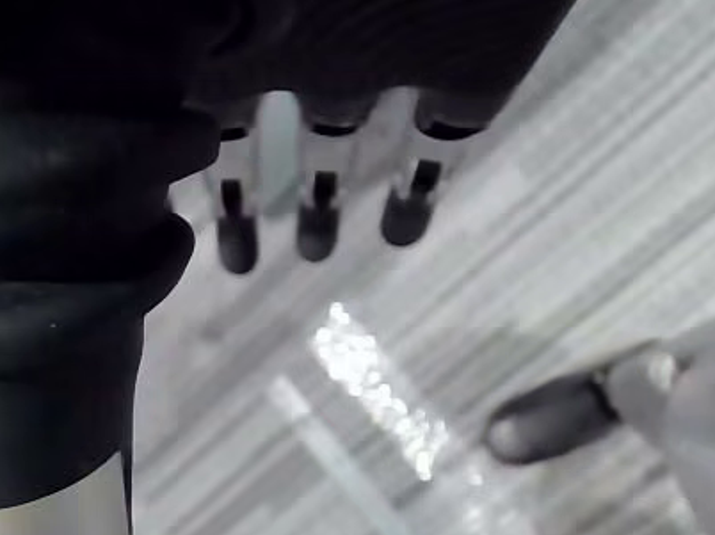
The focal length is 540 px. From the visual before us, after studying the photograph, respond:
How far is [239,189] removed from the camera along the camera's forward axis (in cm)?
14.4

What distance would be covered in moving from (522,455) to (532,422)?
3.7 centimetres

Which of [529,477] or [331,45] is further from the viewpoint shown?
[529,477]

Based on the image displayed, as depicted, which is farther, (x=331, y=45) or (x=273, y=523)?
(x=273, y=523)

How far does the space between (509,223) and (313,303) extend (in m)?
0.225

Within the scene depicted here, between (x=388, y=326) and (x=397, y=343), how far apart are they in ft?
0.072

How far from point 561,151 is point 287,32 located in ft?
1.956

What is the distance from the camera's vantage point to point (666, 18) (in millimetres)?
616

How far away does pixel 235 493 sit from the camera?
60.8 centimetres

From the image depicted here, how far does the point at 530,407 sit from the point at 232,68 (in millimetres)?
540

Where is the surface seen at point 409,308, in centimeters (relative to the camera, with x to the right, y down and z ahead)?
(5.6, 4.5, 60.7)

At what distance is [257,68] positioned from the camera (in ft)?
0.213

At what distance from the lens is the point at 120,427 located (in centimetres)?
5.6

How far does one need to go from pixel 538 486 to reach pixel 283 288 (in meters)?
0.340

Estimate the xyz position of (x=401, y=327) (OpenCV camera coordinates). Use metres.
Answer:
(0.047, 0.067, 0.605)

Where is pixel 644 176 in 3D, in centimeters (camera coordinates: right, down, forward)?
(27.9, -8.7, 59.5)

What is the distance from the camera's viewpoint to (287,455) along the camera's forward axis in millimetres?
604

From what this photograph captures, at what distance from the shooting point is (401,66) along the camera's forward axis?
7.6 cm

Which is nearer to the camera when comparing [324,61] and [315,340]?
[324,61]

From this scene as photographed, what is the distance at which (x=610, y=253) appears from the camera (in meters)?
0.587

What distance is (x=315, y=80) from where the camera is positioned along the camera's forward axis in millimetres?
74
